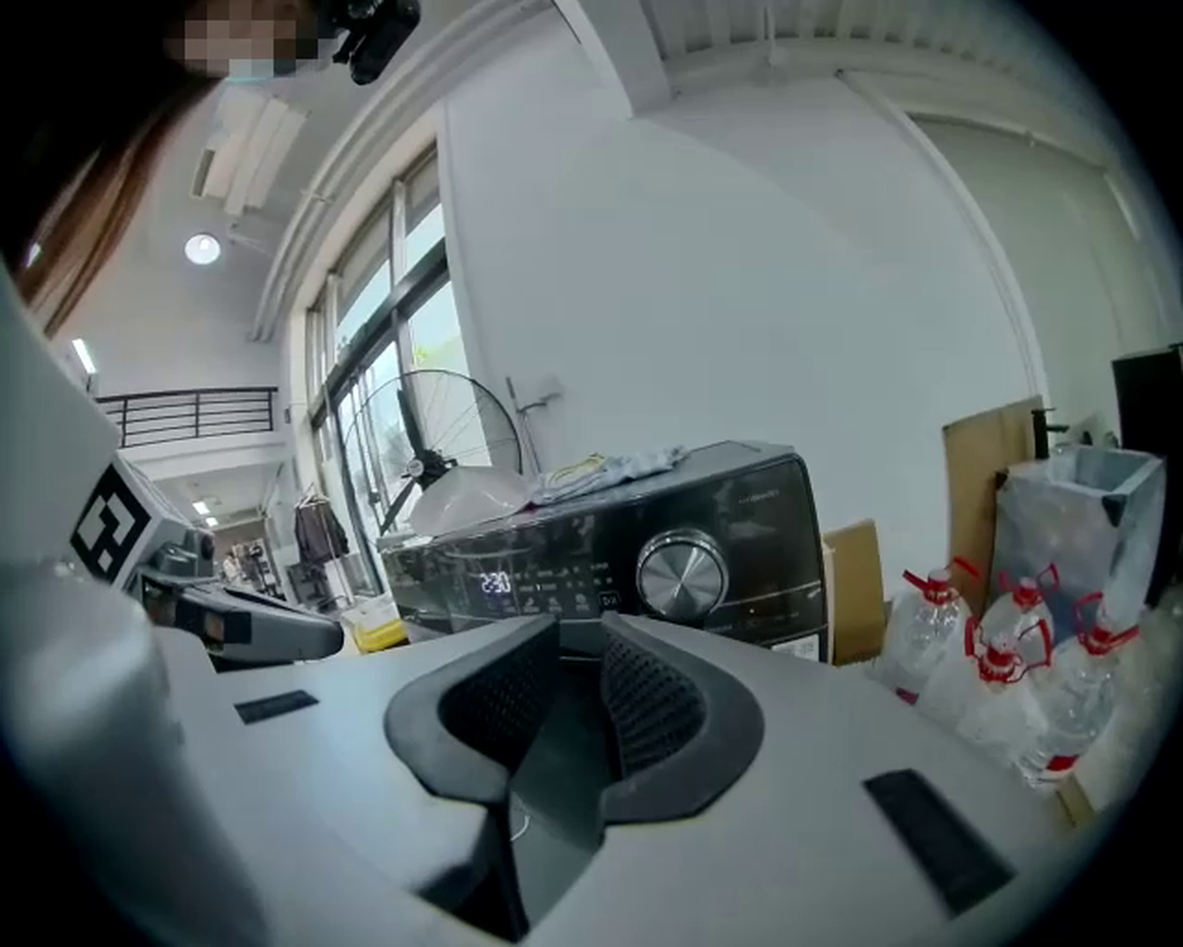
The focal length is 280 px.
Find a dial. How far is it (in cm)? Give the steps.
Position in the image: (681, 574)
Edge pixels: (636, 576), (727, 576)
Size in pixels = 727 - 636 = 91 px
Real size ≈ 6.5 cm
Distance = focal length * real size / size in pixels = 280 * 6.5 / 91 = 20.0 cm
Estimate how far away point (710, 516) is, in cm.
19.3
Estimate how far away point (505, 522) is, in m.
0.31
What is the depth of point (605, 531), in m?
0.22
